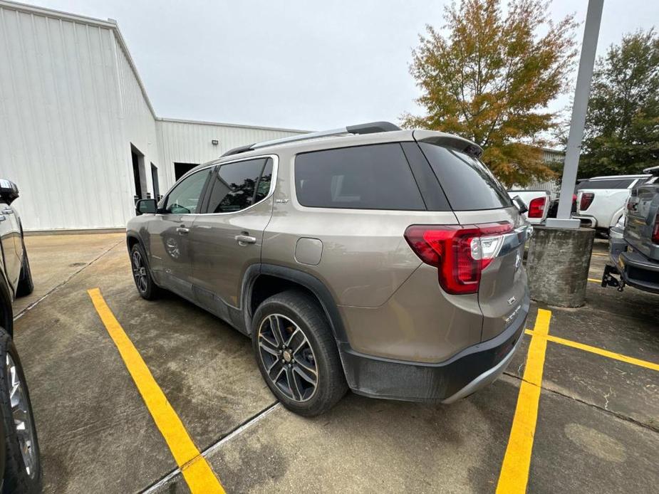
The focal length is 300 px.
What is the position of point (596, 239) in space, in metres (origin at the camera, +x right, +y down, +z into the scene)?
(9.21, -0.26, 10.26)

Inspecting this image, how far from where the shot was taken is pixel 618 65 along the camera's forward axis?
1792 cm

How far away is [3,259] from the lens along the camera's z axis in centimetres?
252

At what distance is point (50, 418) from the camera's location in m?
1.97

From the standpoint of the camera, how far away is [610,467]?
1.63 meters

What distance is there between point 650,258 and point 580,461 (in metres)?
2.22

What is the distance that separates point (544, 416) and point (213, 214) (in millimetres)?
2869

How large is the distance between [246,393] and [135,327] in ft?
6.01

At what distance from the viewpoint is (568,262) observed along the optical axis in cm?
377

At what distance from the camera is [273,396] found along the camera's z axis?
86.4 inches

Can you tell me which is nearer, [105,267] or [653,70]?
[105,267]

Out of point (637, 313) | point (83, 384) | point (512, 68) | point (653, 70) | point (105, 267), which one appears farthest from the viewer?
point (653, 70)

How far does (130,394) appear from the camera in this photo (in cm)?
220

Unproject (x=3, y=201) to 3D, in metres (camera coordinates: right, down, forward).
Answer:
(-3.14, -0.44, 2.87)

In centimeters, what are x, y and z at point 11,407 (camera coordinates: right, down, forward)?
(-139, 70, 130)

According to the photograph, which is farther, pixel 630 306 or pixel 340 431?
pixel 630 306

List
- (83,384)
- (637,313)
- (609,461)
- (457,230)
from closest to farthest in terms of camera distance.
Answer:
(457,230), (609,461), (83,384), (637,313)

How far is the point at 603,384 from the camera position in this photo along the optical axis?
92.7 inches

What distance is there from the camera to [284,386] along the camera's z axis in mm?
2078

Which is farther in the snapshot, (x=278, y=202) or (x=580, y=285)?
(x=580, y=285)

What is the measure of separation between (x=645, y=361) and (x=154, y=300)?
17.6ft

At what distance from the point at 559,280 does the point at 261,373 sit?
12.7ft

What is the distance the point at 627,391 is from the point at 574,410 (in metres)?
0.61
